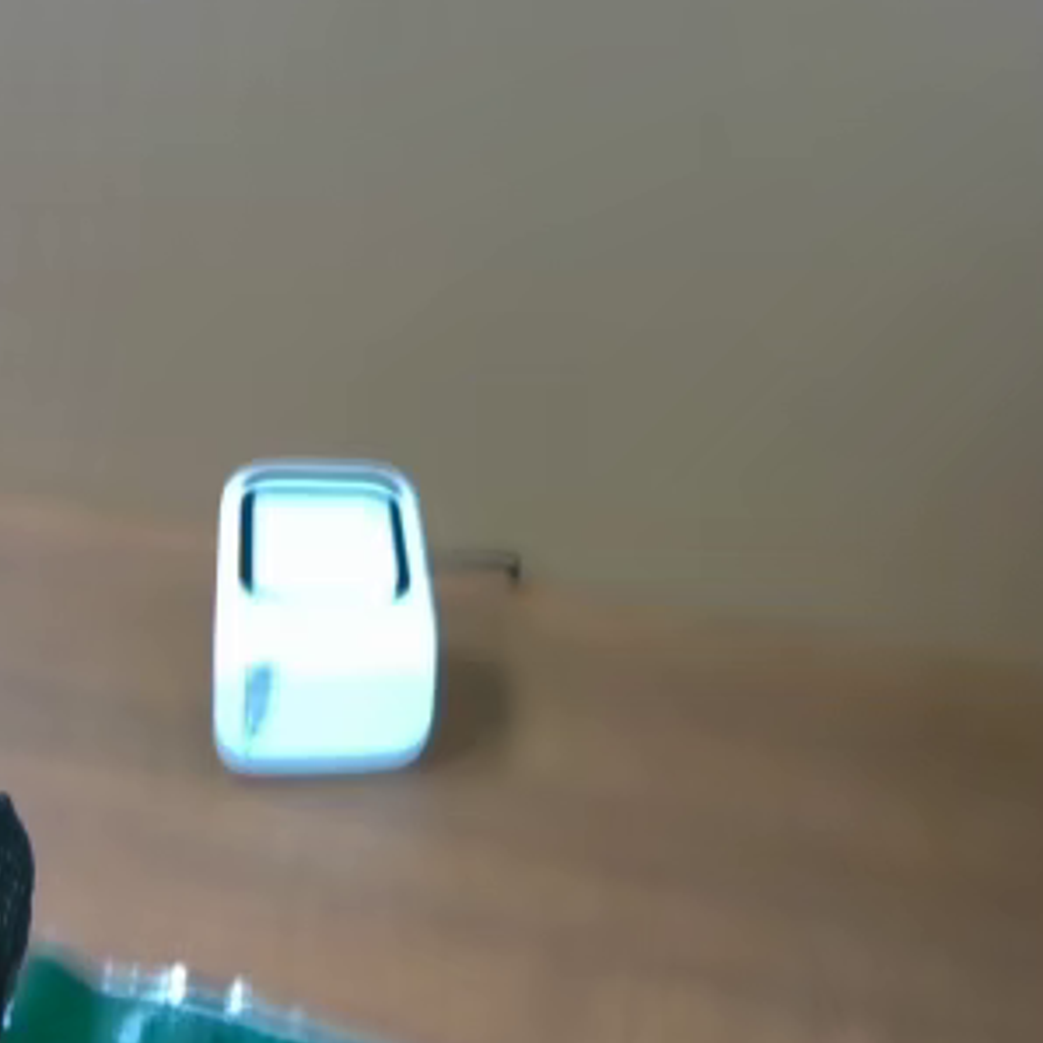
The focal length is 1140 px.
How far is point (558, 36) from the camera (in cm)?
56.1
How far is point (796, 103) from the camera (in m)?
0.553
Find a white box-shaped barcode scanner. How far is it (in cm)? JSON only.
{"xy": [327, 624], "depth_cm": 45.7}
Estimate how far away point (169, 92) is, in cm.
59.9
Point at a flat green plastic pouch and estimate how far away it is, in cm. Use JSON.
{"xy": [225, 1027], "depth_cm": 33.5}
